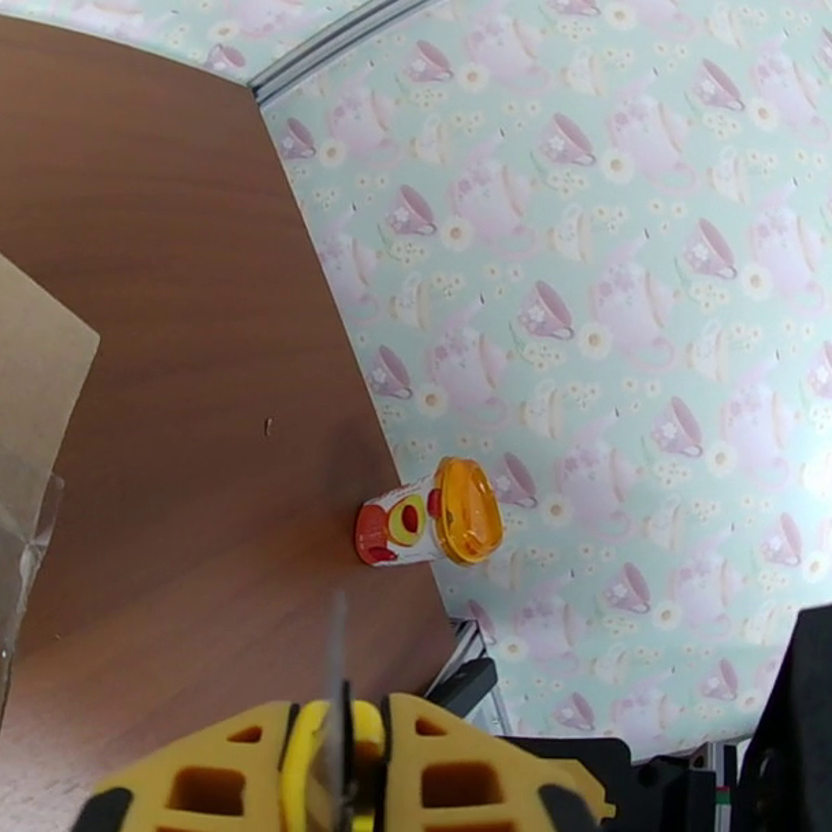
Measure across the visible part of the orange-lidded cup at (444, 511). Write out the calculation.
Real size ≈ 12.5 cm
Edge pixels: (359, 511), (498, 511)
Apparent size = 498 − 359 = 139 px
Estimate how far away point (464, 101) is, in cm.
56.1
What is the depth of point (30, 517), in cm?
11.4
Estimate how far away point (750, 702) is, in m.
0.504
